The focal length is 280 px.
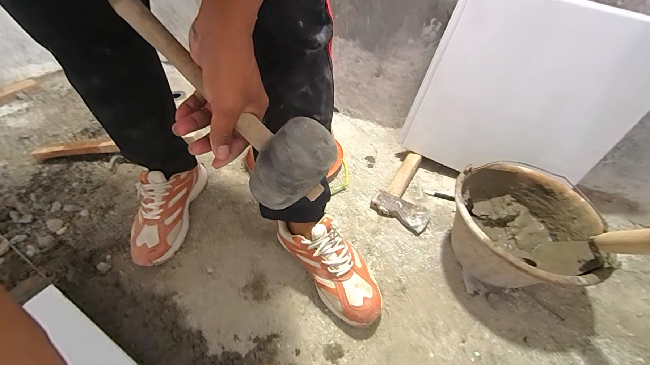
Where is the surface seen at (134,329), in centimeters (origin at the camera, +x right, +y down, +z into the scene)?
(-34.1, 26.4, 49.2)

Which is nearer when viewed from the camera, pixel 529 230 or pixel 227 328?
pixel 227 328

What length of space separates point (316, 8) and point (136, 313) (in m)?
0.600

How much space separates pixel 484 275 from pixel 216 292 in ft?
1.747

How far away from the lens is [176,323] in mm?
507

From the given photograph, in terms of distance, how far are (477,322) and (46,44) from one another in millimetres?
810

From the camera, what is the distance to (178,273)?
57.9 centimetres

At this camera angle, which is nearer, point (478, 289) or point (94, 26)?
point (94, 26)

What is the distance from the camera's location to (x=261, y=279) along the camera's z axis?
0.571 m

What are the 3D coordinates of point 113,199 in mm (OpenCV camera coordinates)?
(-558, 45, 724)

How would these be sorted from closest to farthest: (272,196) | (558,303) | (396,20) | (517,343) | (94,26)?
(272,196)
(94,26)
(517,343)
(558,303)
(396,20)

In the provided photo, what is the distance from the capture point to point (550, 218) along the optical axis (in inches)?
22.12

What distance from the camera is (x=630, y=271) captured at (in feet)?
1.948

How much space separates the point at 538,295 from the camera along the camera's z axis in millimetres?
547

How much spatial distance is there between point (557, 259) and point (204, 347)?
2.252 feet

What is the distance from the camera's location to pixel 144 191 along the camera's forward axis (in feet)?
1.906

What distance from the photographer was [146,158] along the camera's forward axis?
0.556m

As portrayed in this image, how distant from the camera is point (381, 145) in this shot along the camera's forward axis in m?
0.878

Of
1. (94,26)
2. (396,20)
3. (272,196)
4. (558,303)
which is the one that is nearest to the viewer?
(272,196)

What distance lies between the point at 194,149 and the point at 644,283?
89.4 cm

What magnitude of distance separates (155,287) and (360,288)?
414 mm

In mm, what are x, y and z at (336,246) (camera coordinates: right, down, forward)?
(21, 118, 504)
